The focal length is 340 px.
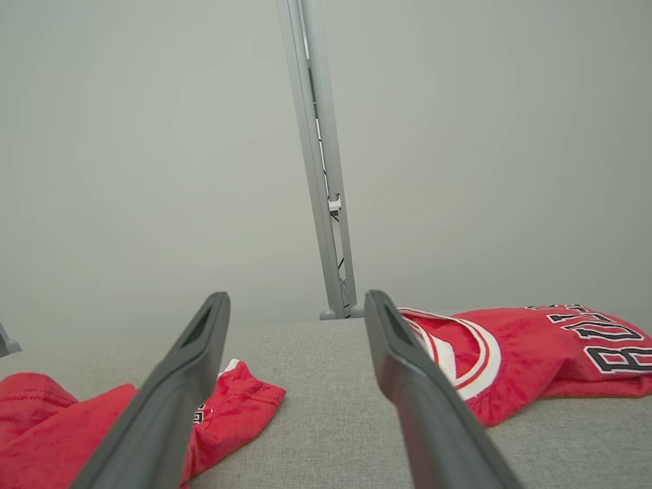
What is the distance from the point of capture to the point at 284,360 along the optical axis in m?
0.388

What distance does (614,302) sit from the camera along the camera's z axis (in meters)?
0.722

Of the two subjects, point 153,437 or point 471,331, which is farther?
point 471,331

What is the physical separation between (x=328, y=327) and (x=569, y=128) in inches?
22.35

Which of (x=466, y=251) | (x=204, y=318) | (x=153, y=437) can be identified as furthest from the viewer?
(x=466, y=251)

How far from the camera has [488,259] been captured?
72.8cm

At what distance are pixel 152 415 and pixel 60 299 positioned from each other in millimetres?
990

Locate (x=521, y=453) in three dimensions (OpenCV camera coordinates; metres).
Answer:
(0.138, 0.148, 0.247)

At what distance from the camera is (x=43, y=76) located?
0.632 metres

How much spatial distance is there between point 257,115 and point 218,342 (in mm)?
658

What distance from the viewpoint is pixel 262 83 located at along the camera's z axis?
652 millimetres

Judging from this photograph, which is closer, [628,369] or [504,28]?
[628,369]

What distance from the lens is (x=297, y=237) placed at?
743mm

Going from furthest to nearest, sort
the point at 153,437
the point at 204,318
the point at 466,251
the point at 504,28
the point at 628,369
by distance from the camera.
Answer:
the point at 466,251 → the point at 504,28 → the point at 628,369 → the point at 204,318 → the point at 153,437

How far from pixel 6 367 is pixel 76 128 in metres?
0.492

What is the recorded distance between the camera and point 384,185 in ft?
2.308

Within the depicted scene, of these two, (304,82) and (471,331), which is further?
(304,82)

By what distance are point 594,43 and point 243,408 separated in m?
0.779

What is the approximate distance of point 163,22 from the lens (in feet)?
2.015

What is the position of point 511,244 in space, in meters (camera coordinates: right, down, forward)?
(0.372, 0.001, 0.713)

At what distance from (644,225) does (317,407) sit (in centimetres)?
73.2

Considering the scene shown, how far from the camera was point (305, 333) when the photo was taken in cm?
45.3

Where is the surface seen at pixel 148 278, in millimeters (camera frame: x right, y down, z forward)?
(-432, 84, 776)
